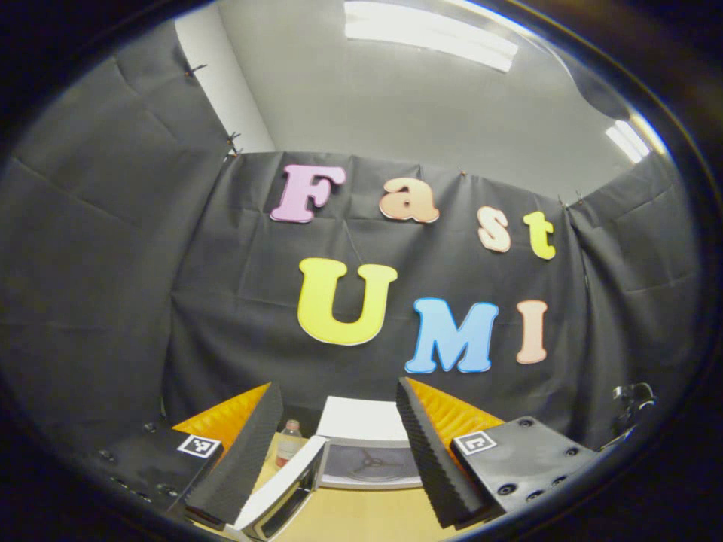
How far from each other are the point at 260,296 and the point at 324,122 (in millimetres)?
2277

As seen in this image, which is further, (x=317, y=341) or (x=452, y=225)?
(x=452, y=225)

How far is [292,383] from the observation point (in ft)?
2.348

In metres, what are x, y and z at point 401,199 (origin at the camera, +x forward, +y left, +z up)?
(1.002, -0.177, 0.356)

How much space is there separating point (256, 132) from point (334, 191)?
183.9 cm

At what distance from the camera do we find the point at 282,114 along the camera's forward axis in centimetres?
196.2

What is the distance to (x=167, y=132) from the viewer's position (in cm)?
55.1

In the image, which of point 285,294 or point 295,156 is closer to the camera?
point 285,294

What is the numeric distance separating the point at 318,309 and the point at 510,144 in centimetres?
252.5

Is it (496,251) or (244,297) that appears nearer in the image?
(244,297)

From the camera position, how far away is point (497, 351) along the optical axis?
2.710ft

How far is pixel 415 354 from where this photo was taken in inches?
31.98

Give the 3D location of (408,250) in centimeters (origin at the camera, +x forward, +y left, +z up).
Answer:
(93.6, -18.7, 9.3)

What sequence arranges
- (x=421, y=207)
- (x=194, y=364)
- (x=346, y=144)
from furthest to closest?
(x=346, y=144), (x=421, y=207), (x=194, y=364)

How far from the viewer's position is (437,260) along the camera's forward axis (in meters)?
0.916

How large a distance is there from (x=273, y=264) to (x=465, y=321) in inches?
30.49

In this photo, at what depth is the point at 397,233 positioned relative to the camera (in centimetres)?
95.1

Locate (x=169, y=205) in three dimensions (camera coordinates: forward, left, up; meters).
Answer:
(0.673, 0.723, 0.293)

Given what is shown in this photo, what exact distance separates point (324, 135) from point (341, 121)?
0.994ft

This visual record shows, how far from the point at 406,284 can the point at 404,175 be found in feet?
1.968

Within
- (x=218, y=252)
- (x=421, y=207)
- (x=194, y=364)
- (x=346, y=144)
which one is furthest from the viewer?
(x=346, y=144)

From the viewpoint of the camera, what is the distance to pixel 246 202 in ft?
3.072

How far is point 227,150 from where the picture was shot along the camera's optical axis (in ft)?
3.187
